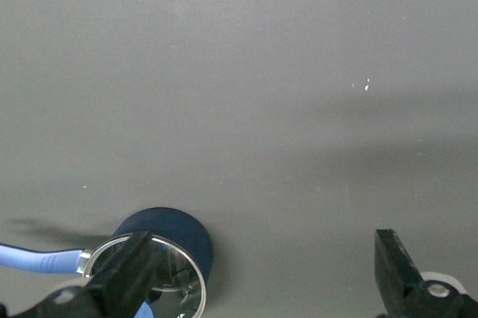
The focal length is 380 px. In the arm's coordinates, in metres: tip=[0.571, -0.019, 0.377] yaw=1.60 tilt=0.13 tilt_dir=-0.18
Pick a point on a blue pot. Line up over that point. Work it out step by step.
Blue pot: pixel (169, 250)
Where the gripper would land: (289, 100)
Offset right in the picture ≈ -0.170 m
Offset up in the picture ≈ -0.201 m
Picture right, in the arm's axes = (cos(yaw), sin(yaw)) = (cos(1.60), sin(1.60)) = (-0.029, 1.000)
Picture up, in the arm's axes = (-sin(yaw), cos(yaw)) = (-1.000, -0.029)
Move = offset right × picture right + offset up × picture up = -0.170 × (-0.029, 1.000) + (-0.201) × (-1.000, -0.029) = (0.206, -0.164) m
New position = tip + move = (0.571, -0.019) + (0.206, -0.164) = (0.777, -0.183) m
Length of the move = √(0.206² + (-0.164)²) = 0.263 m
Lined up before the move (within 0.02 m)? 0.263 ≥ 0.02, so no
